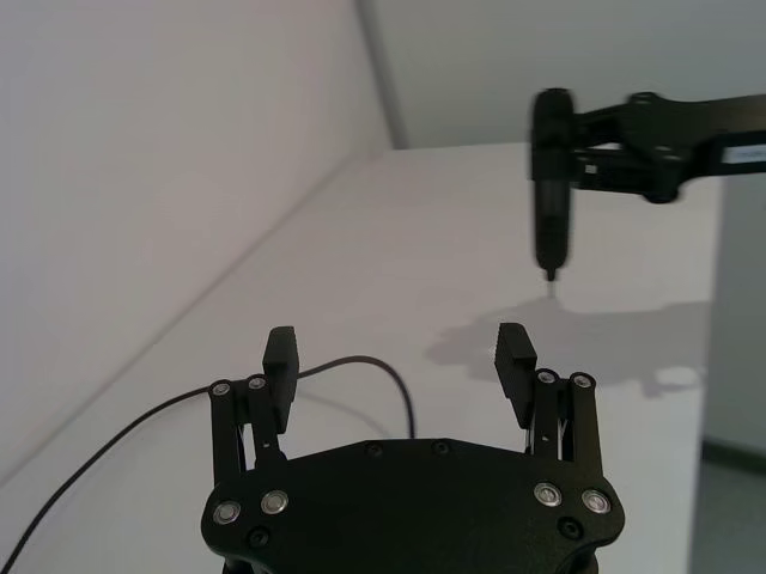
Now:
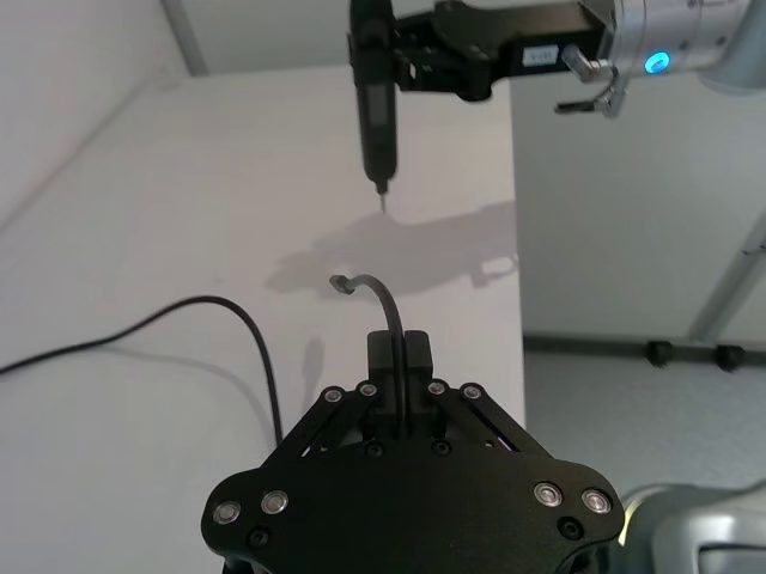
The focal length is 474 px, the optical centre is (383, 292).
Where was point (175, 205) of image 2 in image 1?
[359, 266]
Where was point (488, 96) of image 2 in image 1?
[675, 197]
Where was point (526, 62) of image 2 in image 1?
[729, 161]
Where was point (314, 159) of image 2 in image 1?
[490, 235]
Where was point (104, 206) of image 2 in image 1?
[304, 261]
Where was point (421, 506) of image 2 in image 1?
on the gripper
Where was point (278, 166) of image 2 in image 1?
[455, 239]
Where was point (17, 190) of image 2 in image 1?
[245, 242]
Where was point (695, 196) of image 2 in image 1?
out of view
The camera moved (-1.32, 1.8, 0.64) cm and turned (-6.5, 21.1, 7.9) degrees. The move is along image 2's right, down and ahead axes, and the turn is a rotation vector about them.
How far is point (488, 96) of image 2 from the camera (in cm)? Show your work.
Same point in image 1: (675, 197)
Lens distortion: small
Corrected for the turn = (675, 197) rotated by (6.5, -21.1, -7.9) degrees = (460, 131)
Shift in y = 131 - 96 = 35 px
Pixels from centre = 131 - 292 = -161 px
Depth = (focal length × move down - pixels from centre × move ahead) / shift = (474 × 1.8 - (-161) × 0.64) / 35 = (853.2 - (-103.04)) / 35 = 956.24 / 35 = 27.3 cm
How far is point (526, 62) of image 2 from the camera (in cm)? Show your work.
Same point in image 1: (729, 161)
Lens distortion: small
Corrected for the turn = (729, 161) rotated by (6.5, -21.1, -7.9) degrees = (498, 97)
Shift in y = 97 - 62 = 35 px
Pixels from centre = 97 - 292 = -195 px
Depth = (focal length × move down - pixels from centre × move ahead) / shift = (474 × 1.8 - (-195) × 0.64) / 35 = (853.2 - (-124.8)) / 35 = 978 / 35 = 27.9 cm
